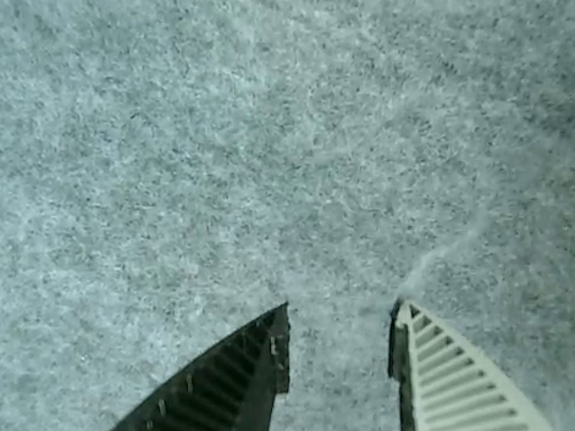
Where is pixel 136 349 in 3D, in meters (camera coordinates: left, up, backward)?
(0.043, -0.038, -0.159)

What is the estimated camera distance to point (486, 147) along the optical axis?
0.499 ft

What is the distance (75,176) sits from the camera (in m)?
0.160

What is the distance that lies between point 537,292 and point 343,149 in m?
0.068

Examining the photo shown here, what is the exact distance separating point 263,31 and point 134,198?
0.193 feet

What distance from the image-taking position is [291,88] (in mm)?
155

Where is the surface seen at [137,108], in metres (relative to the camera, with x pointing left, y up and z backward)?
(0.042, 0.030, -0.159)

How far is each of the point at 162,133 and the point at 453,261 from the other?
89 millimetres

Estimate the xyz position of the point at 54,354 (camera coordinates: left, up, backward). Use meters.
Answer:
(0.066, -0.040, -0.161)

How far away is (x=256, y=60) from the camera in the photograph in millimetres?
156

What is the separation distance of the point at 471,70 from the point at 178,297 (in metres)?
0.104

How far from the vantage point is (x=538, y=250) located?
0.497ft

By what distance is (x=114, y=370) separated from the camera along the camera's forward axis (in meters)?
0.160

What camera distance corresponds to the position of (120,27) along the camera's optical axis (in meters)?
0.158

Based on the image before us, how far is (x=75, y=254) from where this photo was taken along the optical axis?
0.525 feet

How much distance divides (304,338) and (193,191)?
0.172 ft

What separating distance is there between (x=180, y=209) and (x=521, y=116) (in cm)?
9.9

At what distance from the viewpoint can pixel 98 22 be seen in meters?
0.159
